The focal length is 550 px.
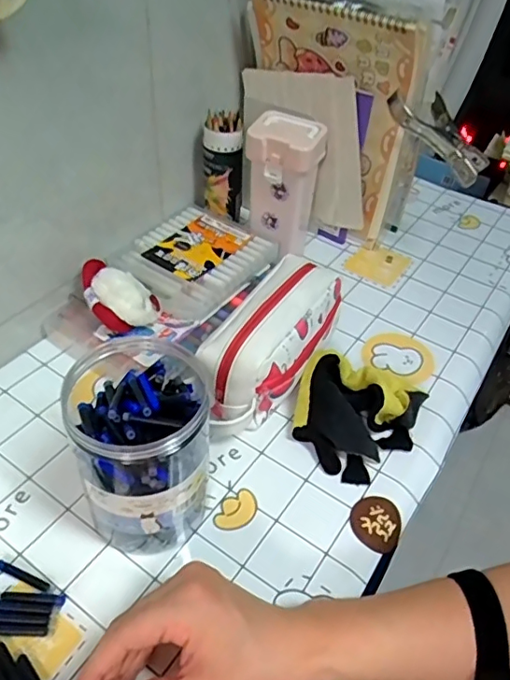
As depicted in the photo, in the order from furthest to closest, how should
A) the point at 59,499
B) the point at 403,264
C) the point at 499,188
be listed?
1. the point at 499,188
2. the point at 403,264
3. the point at 59,499

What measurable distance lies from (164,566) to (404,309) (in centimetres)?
42.1

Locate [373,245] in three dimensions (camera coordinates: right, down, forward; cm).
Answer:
(16.5, -13.2, 76.3)

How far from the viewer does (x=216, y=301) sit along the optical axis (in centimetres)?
61.5

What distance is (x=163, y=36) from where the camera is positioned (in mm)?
569

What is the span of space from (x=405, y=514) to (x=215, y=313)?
28.7cm

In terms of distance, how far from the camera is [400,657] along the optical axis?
1.123 feet

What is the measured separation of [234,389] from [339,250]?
0.35 m

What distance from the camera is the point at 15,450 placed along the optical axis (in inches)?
19.67

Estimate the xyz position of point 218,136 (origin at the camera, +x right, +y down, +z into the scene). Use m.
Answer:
(-0.044, -0.241, 0.648)

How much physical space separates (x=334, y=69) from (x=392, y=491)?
0.48 m

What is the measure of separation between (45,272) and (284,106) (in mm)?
363

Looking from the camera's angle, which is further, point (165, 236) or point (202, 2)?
point (165, 236)

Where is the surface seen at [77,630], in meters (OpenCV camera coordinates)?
(-0.129, 0.210, 0.395)

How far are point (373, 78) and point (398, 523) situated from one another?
48.4 cm

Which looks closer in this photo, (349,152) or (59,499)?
(59,499)

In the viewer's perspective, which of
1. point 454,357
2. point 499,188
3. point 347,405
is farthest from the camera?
point 499,188

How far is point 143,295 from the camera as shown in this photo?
0.56 metres

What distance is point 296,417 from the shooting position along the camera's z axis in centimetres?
53.1

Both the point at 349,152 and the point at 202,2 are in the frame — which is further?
the point at 349,152

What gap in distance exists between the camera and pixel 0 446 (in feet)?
1.65

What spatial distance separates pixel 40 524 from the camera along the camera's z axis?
0.45 m

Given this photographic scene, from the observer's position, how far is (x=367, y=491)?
1.620 ft
